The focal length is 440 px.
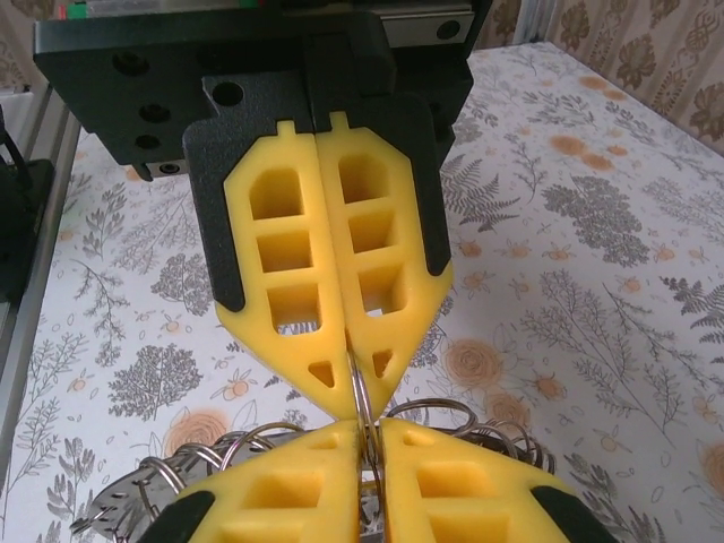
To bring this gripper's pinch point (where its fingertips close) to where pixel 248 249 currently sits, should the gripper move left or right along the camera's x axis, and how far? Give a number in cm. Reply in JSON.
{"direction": "left", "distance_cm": 2.5}

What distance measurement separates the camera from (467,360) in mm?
322

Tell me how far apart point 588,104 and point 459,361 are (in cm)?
44.5

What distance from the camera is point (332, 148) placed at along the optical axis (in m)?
0.094

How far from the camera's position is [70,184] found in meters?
0.462

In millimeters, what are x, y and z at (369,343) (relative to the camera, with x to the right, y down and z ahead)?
(1, 15, 95)

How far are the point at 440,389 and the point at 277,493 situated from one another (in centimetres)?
24.8

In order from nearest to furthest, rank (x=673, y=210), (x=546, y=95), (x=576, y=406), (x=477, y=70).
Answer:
(x=576, y=406) < (x=673, y=210) < (x=546, y=95) < (x=477, y=70)

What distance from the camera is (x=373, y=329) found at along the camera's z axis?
95 millimetres

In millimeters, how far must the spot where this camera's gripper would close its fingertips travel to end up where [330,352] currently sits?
20

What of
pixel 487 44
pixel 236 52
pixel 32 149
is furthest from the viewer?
pixel 487 44

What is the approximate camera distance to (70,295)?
36.1 cm

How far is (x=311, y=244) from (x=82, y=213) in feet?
1.426

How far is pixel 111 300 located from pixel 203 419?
0.462 ft

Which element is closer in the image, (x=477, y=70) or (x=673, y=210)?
(x=673, y=210)

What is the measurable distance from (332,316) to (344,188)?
30 millimetres

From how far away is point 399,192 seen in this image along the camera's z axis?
9.6cm

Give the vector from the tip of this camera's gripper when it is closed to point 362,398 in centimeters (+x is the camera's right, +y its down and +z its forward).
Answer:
(-0.2, -0.9, 0.0)

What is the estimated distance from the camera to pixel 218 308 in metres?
0.089

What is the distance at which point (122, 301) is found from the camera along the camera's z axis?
0.357 metres

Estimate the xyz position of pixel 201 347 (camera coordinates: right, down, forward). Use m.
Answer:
(-0.122, 0.057, 0.328)

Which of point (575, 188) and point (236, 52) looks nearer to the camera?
point (236, 52)

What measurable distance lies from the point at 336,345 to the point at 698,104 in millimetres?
660

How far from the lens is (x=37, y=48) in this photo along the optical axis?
0.283 feet

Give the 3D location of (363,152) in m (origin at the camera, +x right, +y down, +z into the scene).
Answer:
(0.000, -0.026, 0.095)

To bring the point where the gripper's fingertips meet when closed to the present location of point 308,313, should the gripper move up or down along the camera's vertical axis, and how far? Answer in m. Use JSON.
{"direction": "up", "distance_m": 0.025}

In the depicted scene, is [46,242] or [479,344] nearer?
[479,344]
